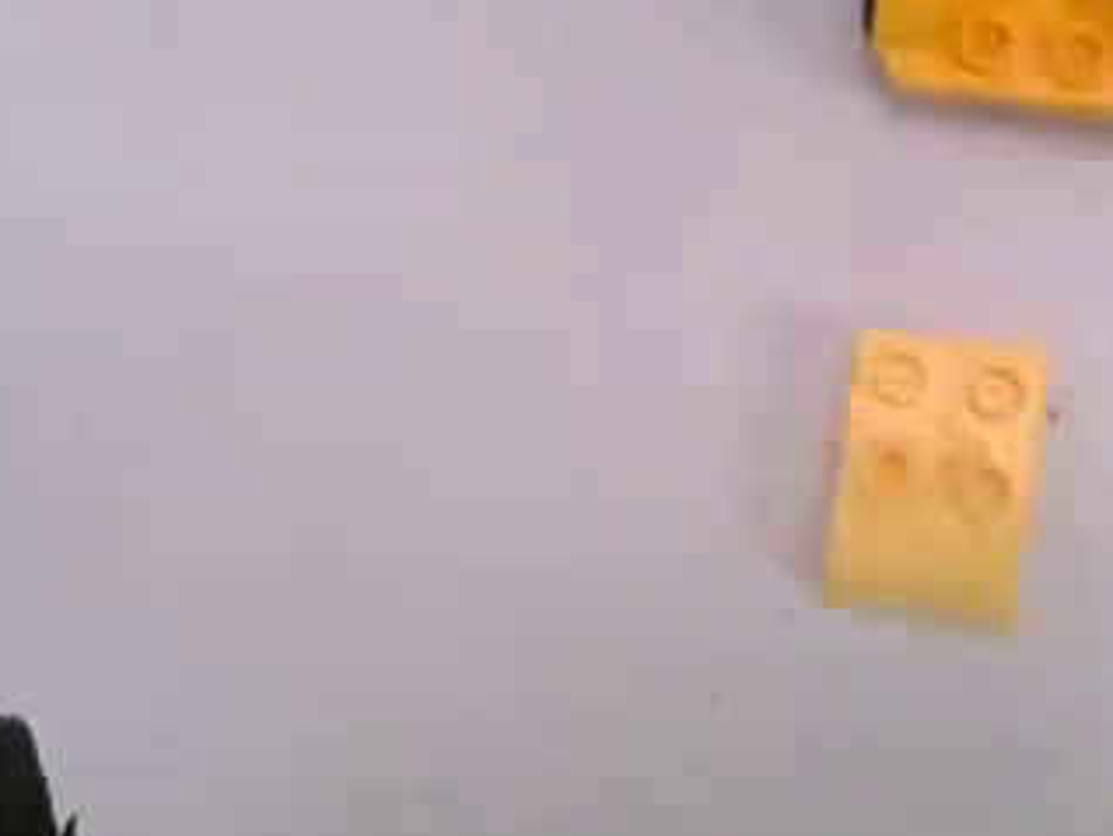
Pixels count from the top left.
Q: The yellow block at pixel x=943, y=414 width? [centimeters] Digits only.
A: 3.1
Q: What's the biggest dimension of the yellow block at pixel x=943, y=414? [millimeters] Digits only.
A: 44
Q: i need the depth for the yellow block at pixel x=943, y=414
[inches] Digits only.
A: 8.9
